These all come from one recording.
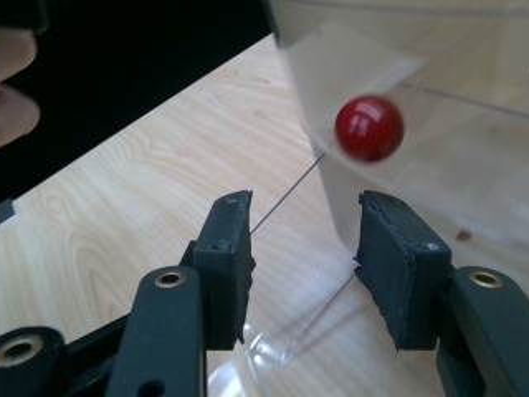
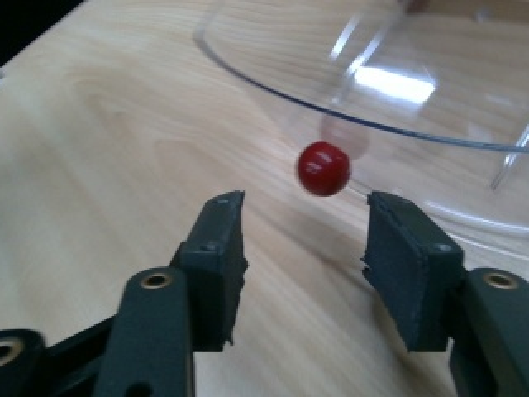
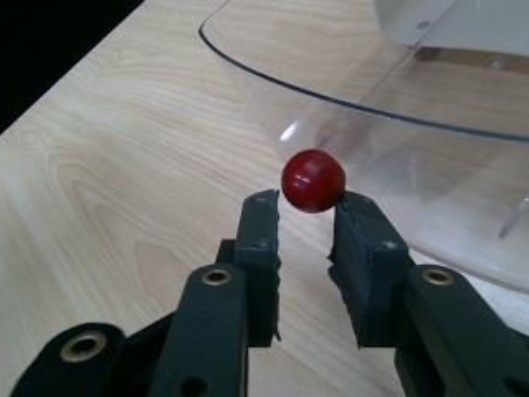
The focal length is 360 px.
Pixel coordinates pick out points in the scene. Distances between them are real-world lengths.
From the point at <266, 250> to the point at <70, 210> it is 23 cm.
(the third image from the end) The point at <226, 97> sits 45 cm from the camera.
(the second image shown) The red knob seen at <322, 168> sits 10 cm from the camera.
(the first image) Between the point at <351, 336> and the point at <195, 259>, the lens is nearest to the point at <195, 259>.
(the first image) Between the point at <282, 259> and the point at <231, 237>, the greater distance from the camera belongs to the point at <282, 259>.
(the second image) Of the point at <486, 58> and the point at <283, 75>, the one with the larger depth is the point at <283, 75>.
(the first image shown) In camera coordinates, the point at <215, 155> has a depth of 36 cm.
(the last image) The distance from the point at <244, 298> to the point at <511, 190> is 11 cm.
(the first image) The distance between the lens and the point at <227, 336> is 8 cm.
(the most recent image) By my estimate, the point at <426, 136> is 16 cm from the camera.
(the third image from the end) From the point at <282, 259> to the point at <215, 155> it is 16 cm.
